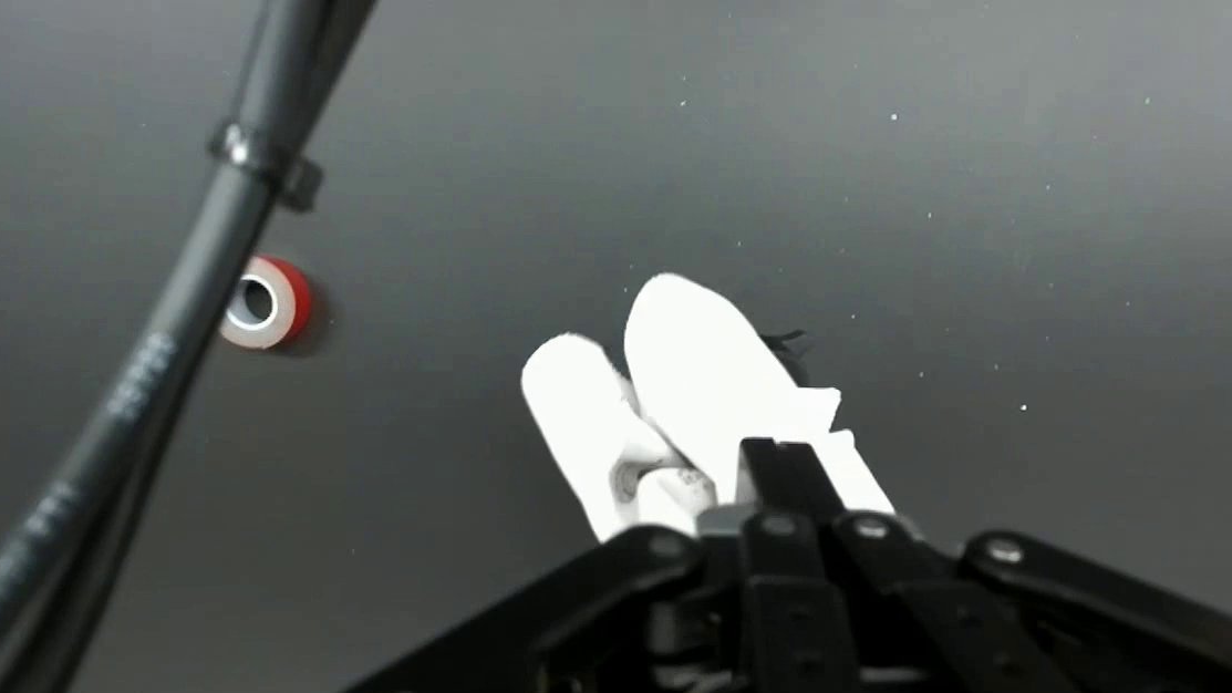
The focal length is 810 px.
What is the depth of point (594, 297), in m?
0.491
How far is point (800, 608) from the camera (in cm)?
9.9
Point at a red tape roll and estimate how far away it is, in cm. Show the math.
Pixel: (258, 330)
Endpoints: (251, 348), (289, 264)
Apparent size = sqrt((289 - 251)^2 + (348 - 264)^2) = 92 px
Physical size: about 5.3 cm
Depth = focal length * physical size / apparent size = 810 * 5.3 / 92 = 46.7 cm
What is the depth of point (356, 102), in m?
0.465
